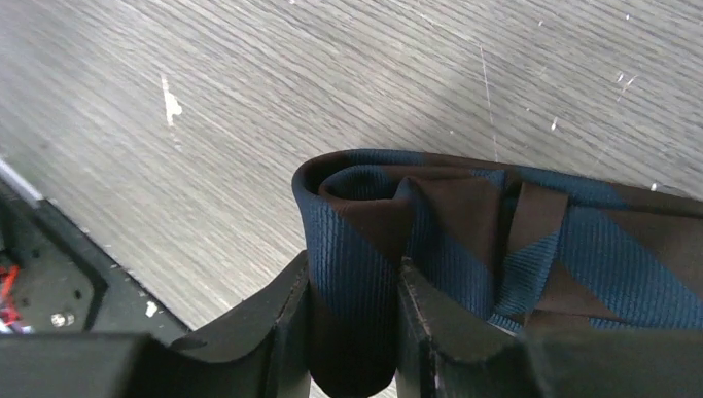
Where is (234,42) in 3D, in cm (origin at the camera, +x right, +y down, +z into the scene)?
(-4.9, -6.6, 19.0)

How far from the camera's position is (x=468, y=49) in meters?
0.149

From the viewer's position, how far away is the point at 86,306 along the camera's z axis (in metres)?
0.253

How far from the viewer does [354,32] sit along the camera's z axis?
0.543ft

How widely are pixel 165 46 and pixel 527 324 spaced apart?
193 mm

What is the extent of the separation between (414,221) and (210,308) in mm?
139

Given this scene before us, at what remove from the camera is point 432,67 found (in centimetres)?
15.5

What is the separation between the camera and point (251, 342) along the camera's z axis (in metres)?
0.074

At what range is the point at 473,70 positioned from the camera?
14.9 cm

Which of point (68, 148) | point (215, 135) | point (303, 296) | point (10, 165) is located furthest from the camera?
point (10, 165)

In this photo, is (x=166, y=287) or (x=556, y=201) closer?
(x=556, y=201)

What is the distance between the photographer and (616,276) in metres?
0.134

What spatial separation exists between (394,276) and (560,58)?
0.086 m

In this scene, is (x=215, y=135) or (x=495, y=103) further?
(x=215, y=135)

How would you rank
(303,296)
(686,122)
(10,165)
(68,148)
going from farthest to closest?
(10,165)
(68,148)
(686,122)
(303,296)

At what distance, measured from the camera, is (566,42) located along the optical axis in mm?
135

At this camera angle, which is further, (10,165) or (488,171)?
(10,165)

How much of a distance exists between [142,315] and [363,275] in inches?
7.29

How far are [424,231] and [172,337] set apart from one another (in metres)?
0.172

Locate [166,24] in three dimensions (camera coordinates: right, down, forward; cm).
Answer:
(-8.4, -8.0, 20.5)

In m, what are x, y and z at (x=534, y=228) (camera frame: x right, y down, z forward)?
(0.059, 0.010, 0.140)

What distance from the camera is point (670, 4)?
123 mm

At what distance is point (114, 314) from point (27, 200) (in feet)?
0.306
